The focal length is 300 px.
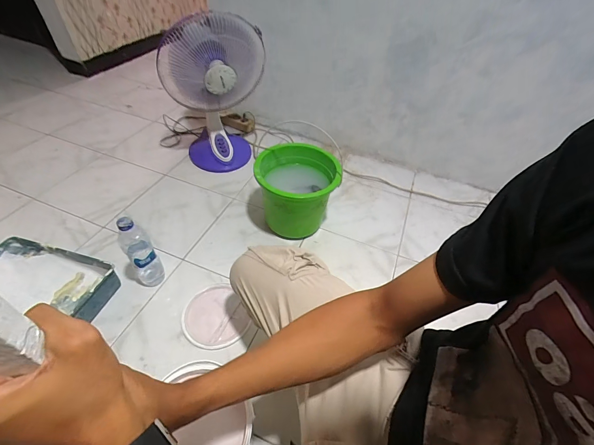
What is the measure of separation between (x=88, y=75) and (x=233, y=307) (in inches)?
71.95

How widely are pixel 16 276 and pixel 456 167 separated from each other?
1.501 m

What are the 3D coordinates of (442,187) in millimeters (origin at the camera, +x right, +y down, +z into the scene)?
(599, -142, 1220)

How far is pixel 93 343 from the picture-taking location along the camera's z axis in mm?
204

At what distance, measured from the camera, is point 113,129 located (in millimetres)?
1443

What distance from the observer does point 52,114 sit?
1478 millimetres

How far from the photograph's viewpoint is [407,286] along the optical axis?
0.339 meters

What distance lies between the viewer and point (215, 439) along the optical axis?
49.0 centimetres

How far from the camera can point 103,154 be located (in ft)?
4.059

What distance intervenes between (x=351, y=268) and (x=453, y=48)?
34.92 inches

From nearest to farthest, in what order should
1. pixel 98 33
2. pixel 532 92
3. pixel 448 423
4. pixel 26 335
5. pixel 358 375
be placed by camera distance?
pixel 26 335
pixel 448 423
pixel 358 375
pixel 532 92
pixel 98 33

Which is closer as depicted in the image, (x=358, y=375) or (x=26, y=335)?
(x=26, y=335)

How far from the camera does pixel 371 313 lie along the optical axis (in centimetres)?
36.0

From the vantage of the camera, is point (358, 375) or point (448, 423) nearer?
point (448, 423)

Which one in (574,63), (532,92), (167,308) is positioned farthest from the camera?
(532,92)

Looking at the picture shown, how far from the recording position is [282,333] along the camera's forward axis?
35.5 centimetres

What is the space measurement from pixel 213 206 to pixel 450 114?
949mm

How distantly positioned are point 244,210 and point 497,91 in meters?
0.969

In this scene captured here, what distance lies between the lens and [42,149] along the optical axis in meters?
1.207

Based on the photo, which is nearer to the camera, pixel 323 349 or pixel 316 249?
pixel 323 349

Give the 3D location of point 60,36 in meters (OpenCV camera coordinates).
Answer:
(-1.263, -0.993, 1.585)

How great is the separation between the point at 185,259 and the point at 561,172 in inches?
34.83

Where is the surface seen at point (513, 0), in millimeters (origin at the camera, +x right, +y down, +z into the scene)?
(614, -629, 843)
